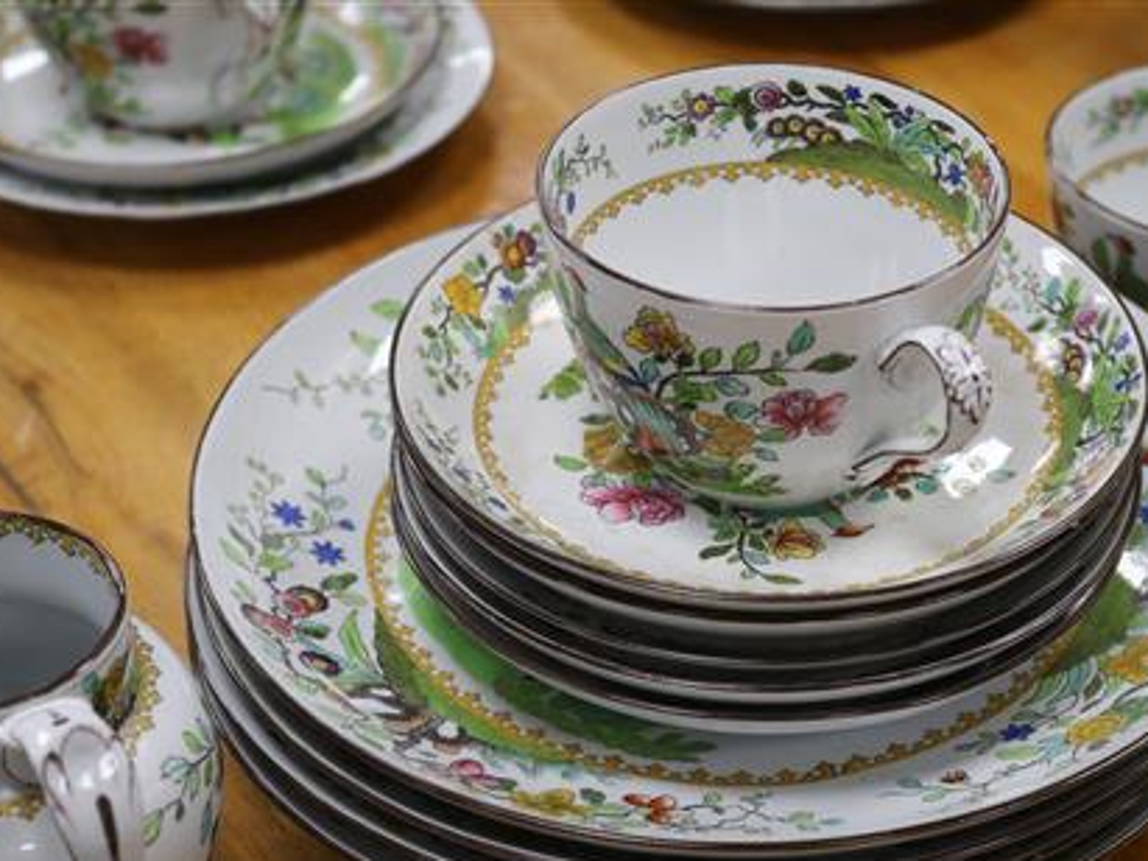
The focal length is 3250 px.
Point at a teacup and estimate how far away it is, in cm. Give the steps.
Position in the image: (777, 272)
Endpoints: (548, 155), (990, 384)
Size in the image = √((990 - 548)² + (384 - 155)²) = 498 px
Real size ≈ 10.4 cm
Depth = focal length · real size / size in the image = 3250 · 10.4 / 498 = 67.9 cm
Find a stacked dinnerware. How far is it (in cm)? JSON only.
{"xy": [708, 554], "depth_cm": 65.2}
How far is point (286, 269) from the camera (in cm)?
83.5
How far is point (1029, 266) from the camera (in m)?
0.711
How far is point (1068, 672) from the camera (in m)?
0.657
